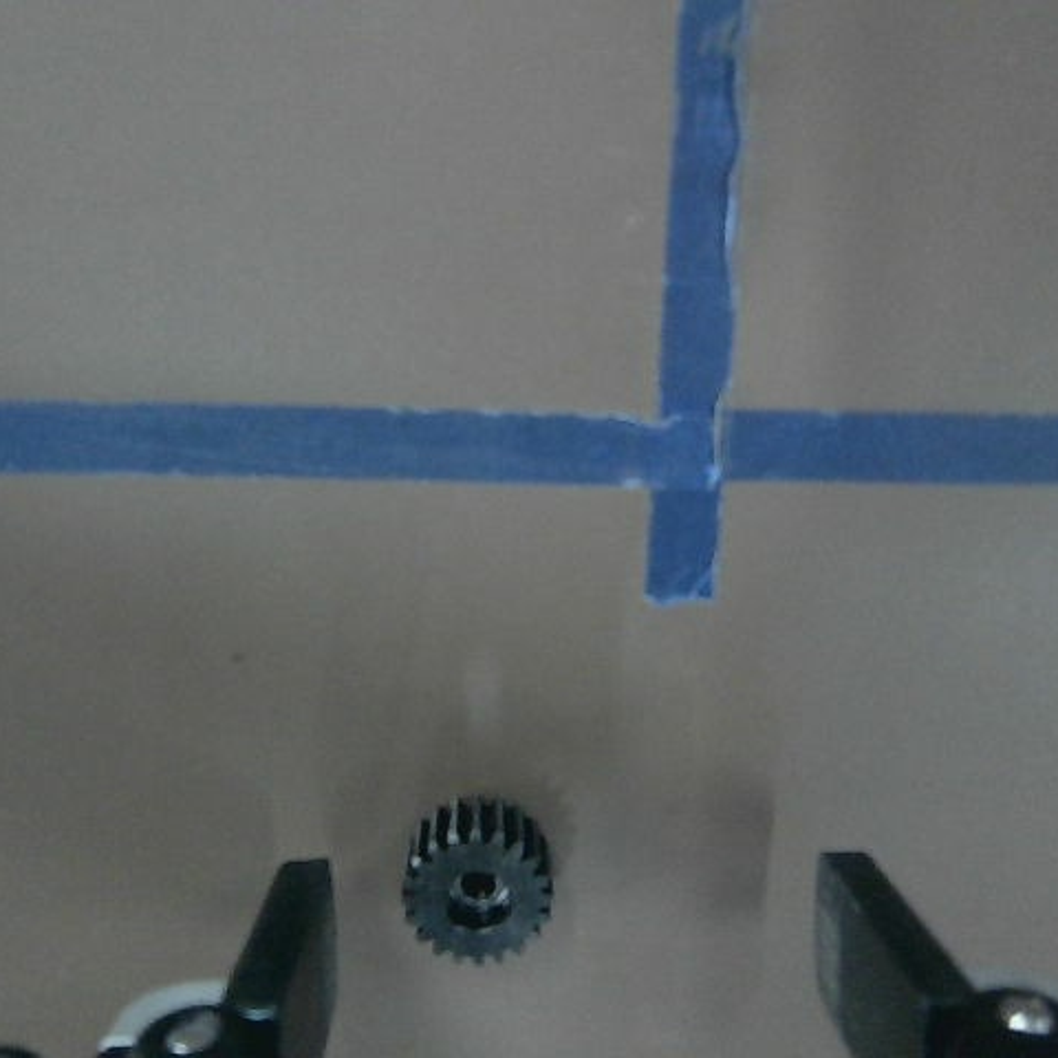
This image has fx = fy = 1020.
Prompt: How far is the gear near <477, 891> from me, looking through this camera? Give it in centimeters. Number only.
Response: 14.9

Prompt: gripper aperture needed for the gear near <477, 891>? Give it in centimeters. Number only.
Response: 2.0

